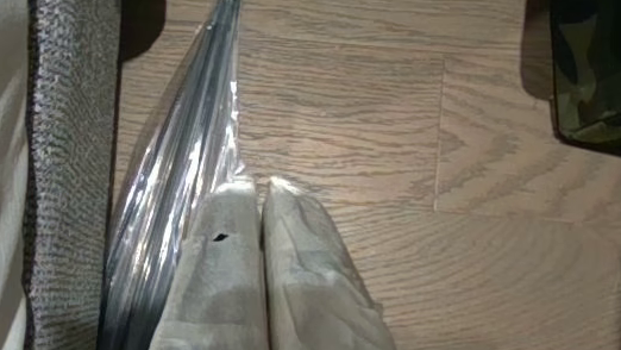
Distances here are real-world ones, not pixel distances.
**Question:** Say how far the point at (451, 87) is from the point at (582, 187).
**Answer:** Roughly 13.8 cm

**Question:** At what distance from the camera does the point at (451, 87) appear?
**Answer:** Roughly 68.5 cm

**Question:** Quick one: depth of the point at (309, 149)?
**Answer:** Roughly 66.4 cm

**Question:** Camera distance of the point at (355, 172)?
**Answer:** Roughly 66.7 cm

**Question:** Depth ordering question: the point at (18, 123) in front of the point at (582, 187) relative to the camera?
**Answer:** Yes

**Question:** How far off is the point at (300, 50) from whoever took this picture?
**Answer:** Roughly 67.1 cm

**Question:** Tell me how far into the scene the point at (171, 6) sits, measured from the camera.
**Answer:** Roughly 66.0 cm

